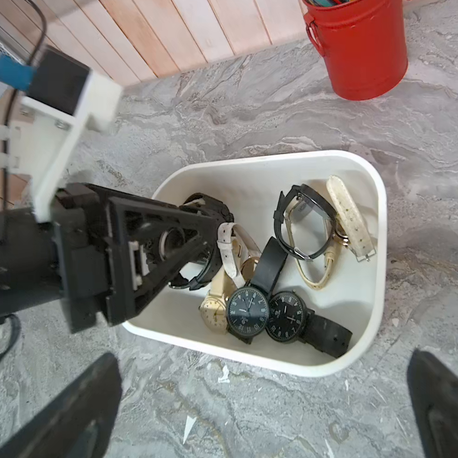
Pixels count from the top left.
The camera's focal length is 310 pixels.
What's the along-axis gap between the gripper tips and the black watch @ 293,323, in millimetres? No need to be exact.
Roughly 132 millimeters ahead of the tips.
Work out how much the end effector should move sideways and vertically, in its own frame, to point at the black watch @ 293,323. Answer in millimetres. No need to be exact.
Move 20 millimeters right and 126 millimeters down.
